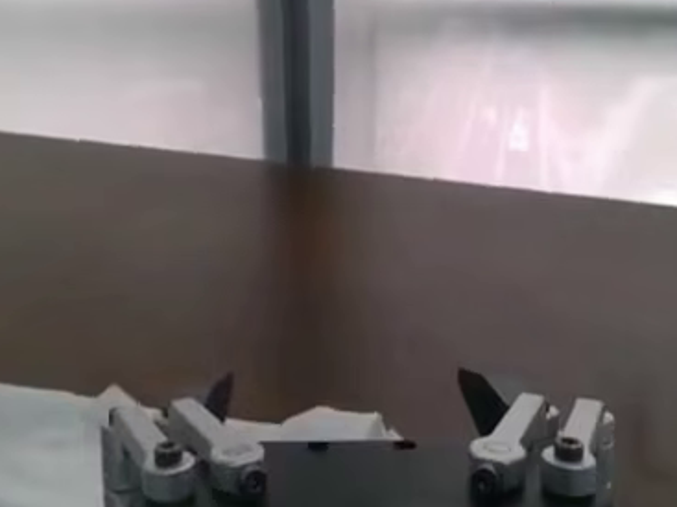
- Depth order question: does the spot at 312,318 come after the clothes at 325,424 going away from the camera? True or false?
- true
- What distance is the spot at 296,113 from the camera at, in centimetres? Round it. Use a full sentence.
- Along the camera's viewing axis, the spot at 296,113 is 81 cm out.
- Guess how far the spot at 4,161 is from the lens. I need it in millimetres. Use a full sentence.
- The spot at 4,161 has a depth from the camera of 710 mm.
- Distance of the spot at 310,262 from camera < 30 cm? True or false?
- false
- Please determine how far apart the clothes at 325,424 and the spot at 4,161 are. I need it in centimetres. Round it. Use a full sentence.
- The actual distance between the clothes at 325,424 and the spot at 4,161 is close to 59 cm.
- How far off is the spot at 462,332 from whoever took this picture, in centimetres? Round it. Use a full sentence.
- The estimated depth of the spot at 462,332 from the camera is 41 cm.
